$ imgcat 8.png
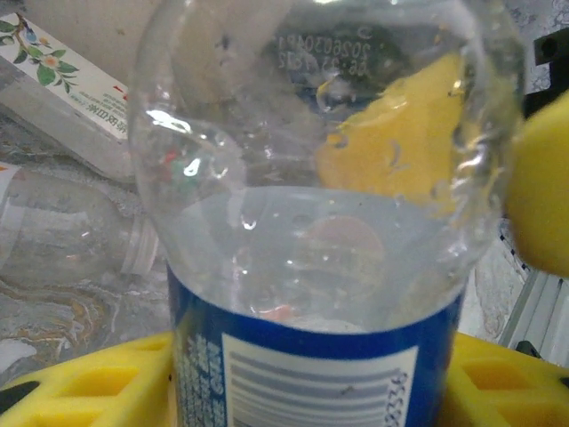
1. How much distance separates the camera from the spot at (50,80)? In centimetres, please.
23.3 cm
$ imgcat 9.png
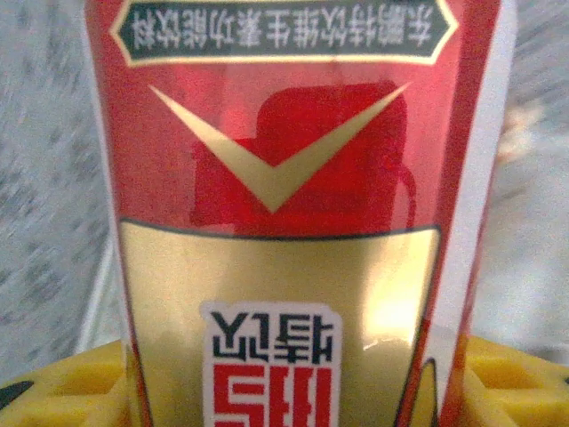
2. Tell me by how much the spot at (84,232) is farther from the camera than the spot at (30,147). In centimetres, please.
8.2 cm
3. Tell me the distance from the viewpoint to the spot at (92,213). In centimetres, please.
35.5 cm
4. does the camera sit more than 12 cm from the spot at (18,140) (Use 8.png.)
Yes
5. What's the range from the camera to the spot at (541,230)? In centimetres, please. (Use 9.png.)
35.3 cm
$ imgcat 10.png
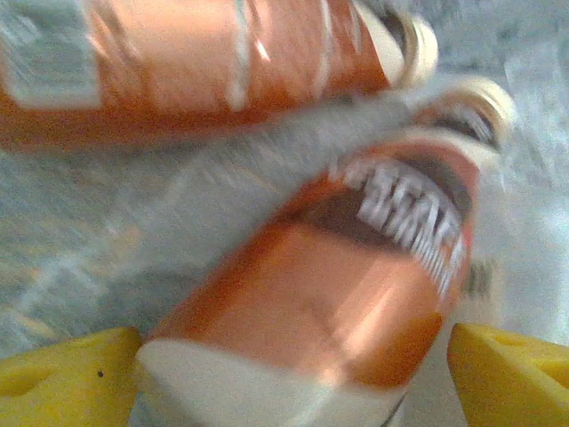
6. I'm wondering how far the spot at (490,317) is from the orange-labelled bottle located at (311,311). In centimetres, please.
12.9 cm
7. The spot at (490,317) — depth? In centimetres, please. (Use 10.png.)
15.9 cm
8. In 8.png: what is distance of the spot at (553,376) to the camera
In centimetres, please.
6.2 cm
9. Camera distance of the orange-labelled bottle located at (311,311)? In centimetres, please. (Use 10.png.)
6.9 cm
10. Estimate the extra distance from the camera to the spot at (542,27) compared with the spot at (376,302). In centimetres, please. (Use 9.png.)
23.2 cm
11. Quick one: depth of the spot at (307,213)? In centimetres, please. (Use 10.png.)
8.4 cm
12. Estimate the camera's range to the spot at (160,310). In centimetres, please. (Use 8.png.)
26.1 cm
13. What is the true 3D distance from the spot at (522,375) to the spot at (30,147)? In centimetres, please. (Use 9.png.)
32.2 cm
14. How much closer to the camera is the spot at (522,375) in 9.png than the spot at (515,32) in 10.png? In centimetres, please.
11.3 cm
